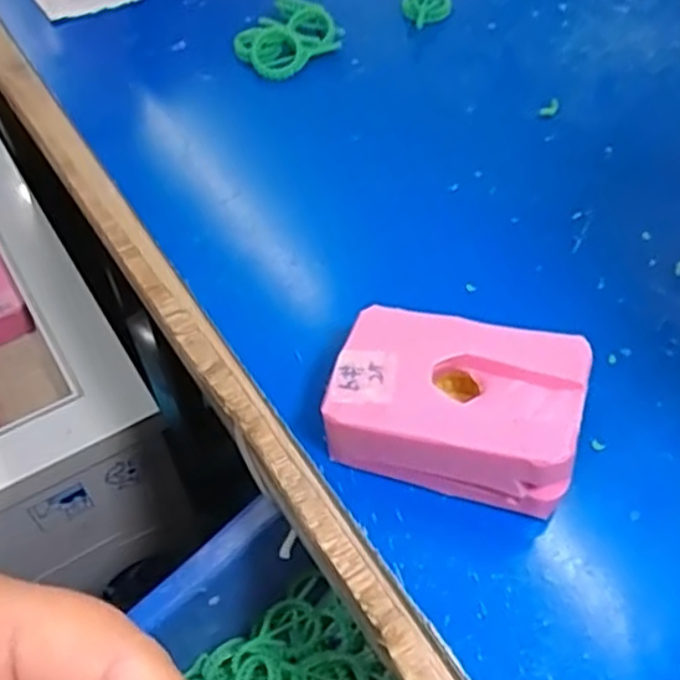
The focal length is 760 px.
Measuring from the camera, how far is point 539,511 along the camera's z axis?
215mm

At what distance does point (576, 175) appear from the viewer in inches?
12.40

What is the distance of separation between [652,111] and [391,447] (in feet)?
0.725

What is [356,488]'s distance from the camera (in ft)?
0.741

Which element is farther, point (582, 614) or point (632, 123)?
point (632, 123)

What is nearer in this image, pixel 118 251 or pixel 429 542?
pixel 429 542

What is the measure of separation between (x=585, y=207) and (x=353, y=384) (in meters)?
0.140

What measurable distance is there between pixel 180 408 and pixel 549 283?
0.927 metres

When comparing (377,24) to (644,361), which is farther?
(377,24)

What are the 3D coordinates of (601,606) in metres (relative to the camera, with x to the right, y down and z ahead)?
(0.071, 0.072, 0.203)

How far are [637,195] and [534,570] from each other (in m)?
0.168

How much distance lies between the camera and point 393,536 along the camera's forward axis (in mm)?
217

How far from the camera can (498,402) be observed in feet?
0.701

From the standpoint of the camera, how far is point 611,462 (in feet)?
0.759

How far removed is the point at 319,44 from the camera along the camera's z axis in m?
0.363

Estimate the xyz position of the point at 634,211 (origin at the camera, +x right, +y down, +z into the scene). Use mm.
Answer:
(115, -49, 301)

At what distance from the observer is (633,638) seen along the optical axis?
198 mm

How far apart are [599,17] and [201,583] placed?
1.076 ft

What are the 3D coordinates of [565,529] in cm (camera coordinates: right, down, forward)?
(6.5, 5.5, 21.7)

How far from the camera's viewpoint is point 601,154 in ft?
1.061

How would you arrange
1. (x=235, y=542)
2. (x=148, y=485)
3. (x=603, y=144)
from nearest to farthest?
(x=235, y=542)
(x=603, y=144)
(x=148, y=485)

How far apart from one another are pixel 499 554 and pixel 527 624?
0.021m

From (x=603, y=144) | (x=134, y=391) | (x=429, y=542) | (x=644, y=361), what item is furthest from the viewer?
(x=134, y=391)
